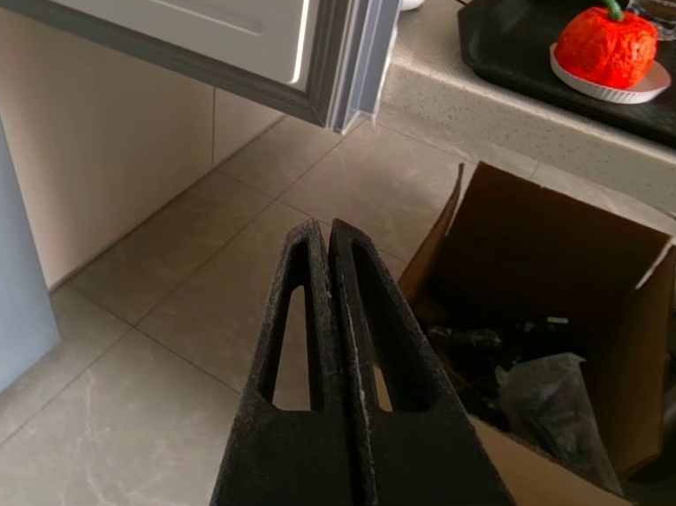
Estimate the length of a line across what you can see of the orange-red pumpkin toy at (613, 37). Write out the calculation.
Actual span ≈ 6.7 cm
Edges: (586, 79), (630, 13)
Span in the image = sqrt((630 - 586)^2 + (79 - 13)^2) = 79 px
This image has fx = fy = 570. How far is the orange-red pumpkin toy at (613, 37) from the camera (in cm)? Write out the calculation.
Depth = focal length * actual span / span in the image = 570 * 6.7 / 79 = 48.3 cm
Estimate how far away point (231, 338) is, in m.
1.28
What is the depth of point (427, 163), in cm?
181.8
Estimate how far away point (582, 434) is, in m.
0.84
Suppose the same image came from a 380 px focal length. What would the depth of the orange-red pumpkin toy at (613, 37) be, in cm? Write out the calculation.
Depth = focal length * actual span / span in the image = 380 * 6.7 / 79 = 32.2 cm
